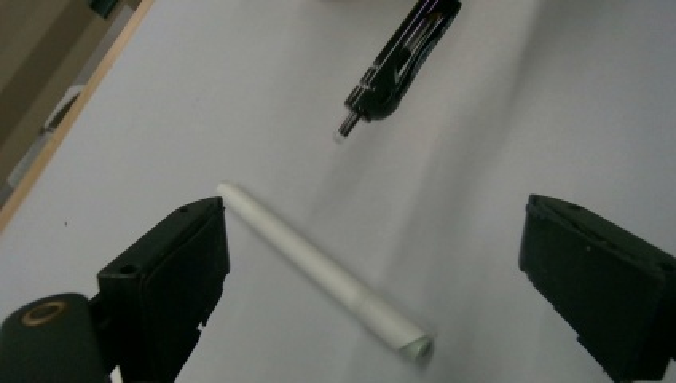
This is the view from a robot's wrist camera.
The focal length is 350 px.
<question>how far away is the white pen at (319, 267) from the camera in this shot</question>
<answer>15.9 cm.</answer>
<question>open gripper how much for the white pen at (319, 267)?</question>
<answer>1.3 cm.</answer>
